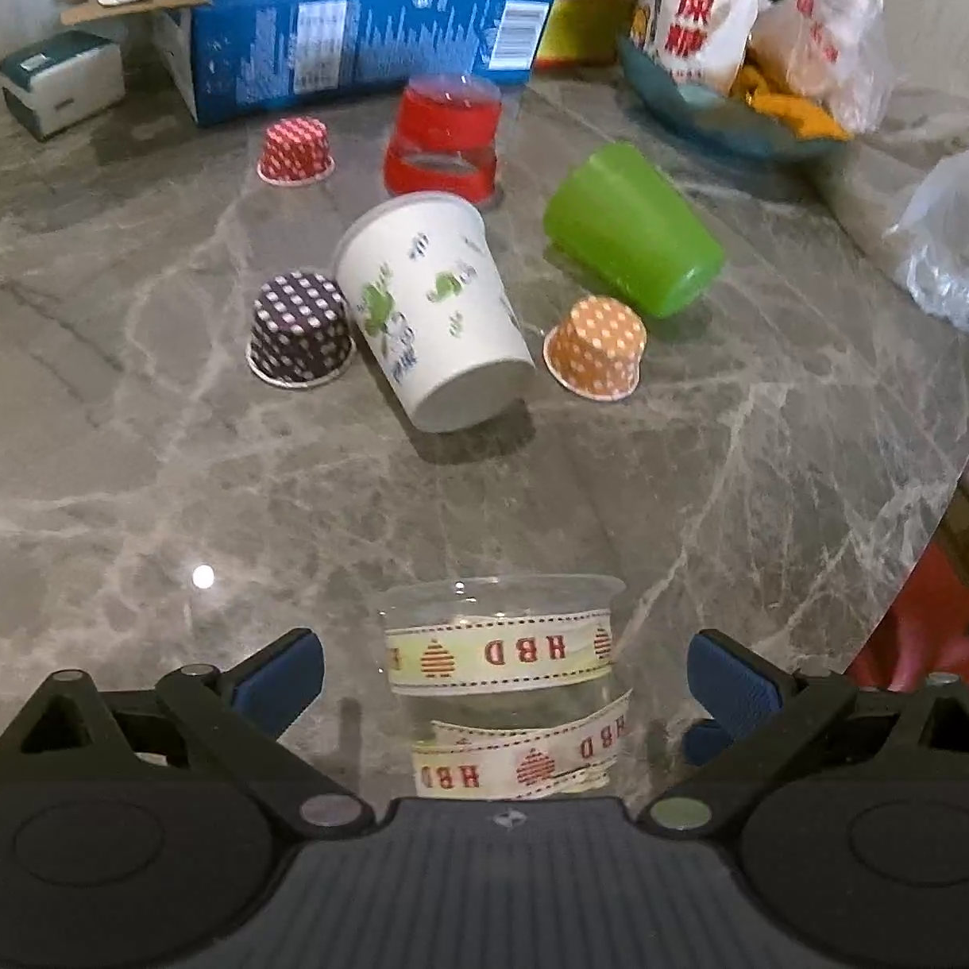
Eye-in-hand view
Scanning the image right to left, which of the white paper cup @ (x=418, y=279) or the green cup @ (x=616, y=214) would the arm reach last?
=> the white paper cup
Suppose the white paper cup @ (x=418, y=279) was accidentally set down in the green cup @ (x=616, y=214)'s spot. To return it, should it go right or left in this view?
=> left
